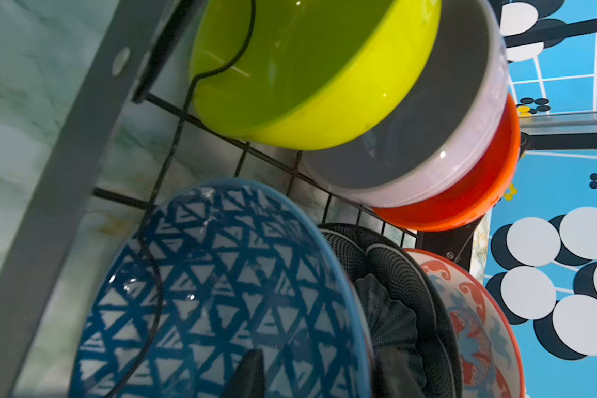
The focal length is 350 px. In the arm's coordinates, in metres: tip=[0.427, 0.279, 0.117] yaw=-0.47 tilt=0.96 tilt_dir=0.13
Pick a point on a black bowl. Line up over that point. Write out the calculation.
Black bowl: at (400, 286)
Going straight down, the gripper lands at: (164, 298)
Gap right in the image ~ 0.081 m
Gap up in the image ~ 0.002 m
Image right, in the arm's axes = (cos(yaw), sin(yaw)) = (cos(-0.47), sin(-0.47)) = (0.892, -0.453)
Image up, in the arm's axes = (-sin(yaw), cos(yaw)) = (0.453, 0.892)
Move = gap right * image right + gap up * image up = 0.081 * (0.892, -0.453) + 0.002 * (0.453, 0.892) = (0.073, -0.035) m
Target = tip + move = (0.427, 0.279) + (0.073, -0.035) = (0.500, 0.244) m
Length of the move = sqrt(0.073**2 + (-0.035)**2) = 0.081 m
Lined up before moving (within 0.02 m)? 0.081 >= 0.02, so no
